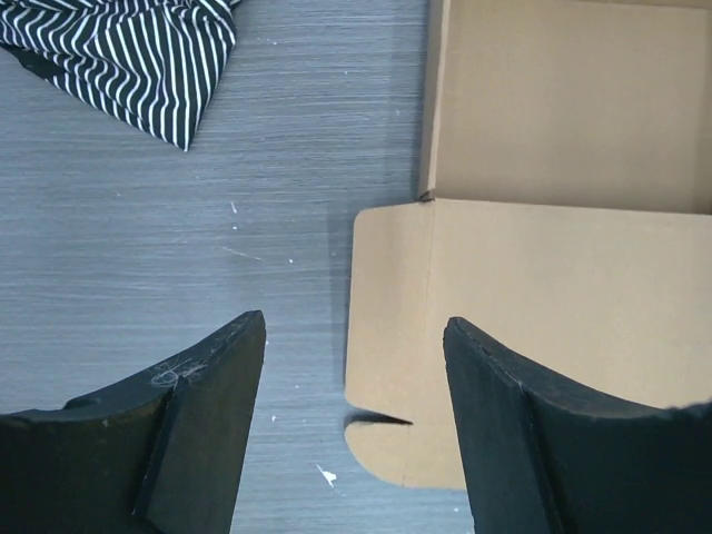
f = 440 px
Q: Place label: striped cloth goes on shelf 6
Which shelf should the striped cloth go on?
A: The striped cloth should go on shelf 6.
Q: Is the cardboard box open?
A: Yes, it's open
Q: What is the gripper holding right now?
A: Nothing that can be seen
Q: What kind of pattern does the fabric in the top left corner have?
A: It has thin white stripes on a dark background.
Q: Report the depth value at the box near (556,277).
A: The box near (556,277) is at a depth of 32.2 centimeters.
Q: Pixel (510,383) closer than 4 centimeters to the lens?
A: nope
